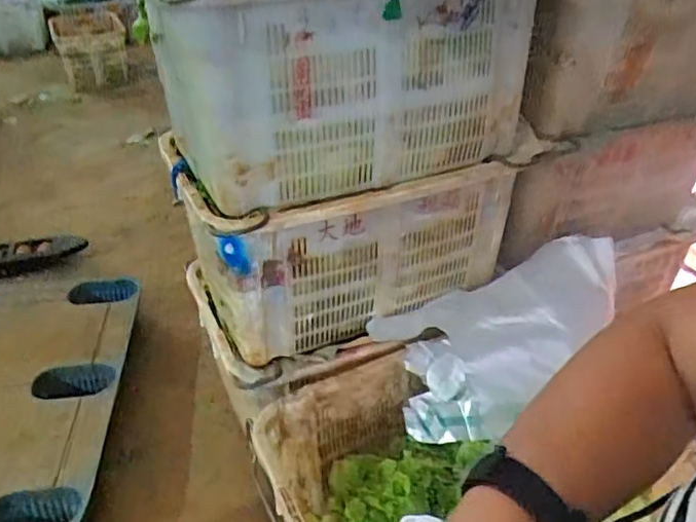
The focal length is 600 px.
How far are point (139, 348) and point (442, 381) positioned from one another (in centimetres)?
97.0

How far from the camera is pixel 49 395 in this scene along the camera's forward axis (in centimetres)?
154.1

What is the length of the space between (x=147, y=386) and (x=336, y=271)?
0.839m

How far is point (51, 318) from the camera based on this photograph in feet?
6.055

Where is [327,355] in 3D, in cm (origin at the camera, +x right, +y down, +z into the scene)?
(-4.1, 18.7, 118.3)

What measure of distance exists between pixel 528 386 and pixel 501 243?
0.361 metres

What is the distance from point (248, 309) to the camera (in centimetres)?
107.0

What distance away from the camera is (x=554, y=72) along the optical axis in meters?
1.208

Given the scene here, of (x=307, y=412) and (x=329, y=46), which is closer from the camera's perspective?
(x=329, y=46)

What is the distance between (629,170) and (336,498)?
1.001 meters

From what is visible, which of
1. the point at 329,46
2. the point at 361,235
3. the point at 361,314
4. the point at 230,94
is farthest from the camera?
the point at 361,314

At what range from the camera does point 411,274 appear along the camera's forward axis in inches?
47.73

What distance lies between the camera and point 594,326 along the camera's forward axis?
117.8 cm

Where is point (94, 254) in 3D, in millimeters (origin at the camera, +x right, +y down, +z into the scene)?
(-908, -24, 2120)

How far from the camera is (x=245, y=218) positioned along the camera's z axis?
98.2cm

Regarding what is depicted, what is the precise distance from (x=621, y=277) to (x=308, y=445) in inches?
36.77

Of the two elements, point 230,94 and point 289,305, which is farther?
point 289,305

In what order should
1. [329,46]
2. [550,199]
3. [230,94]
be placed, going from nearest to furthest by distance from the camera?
[230,94], [329,46], [550,199]

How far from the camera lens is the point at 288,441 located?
45.32 inches

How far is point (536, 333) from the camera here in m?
1.155

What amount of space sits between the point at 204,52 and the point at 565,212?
3.075 feet

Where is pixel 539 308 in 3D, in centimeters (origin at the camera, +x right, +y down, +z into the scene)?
(38.0, 9.5, 119.5)

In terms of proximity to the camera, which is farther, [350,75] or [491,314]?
[491,314]
